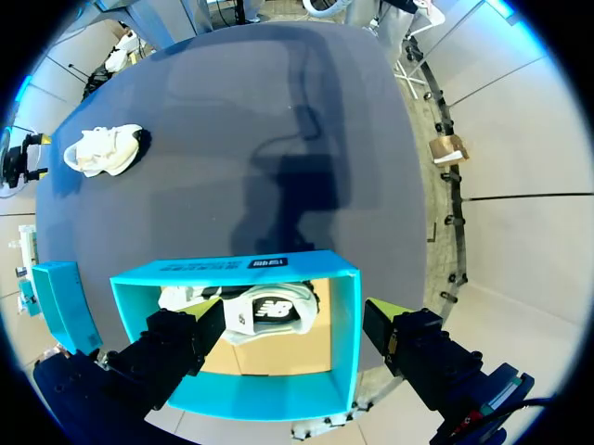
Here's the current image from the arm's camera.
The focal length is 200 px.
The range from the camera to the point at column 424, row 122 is 45.7 in.
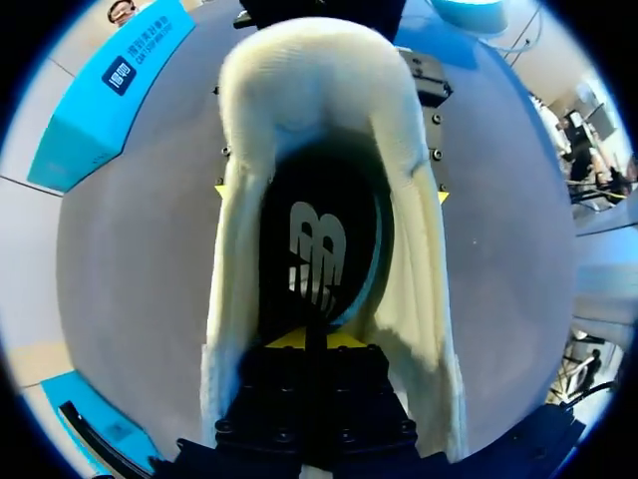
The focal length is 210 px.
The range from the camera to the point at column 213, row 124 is 6.3 in.
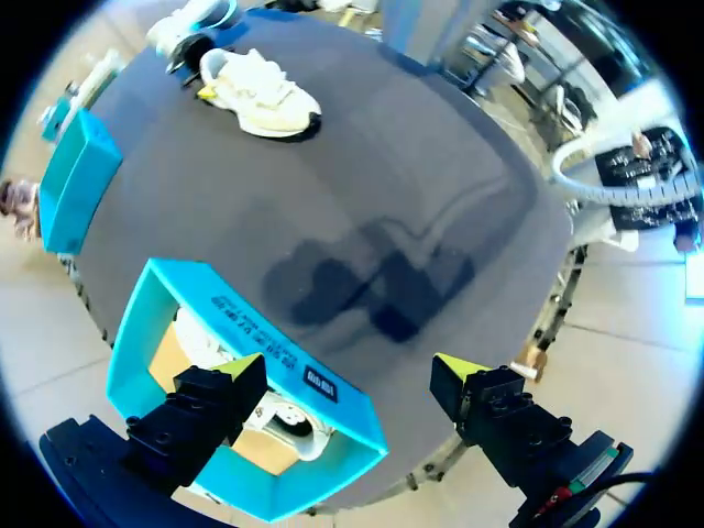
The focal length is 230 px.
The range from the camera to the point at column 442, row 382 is 3.4 in.
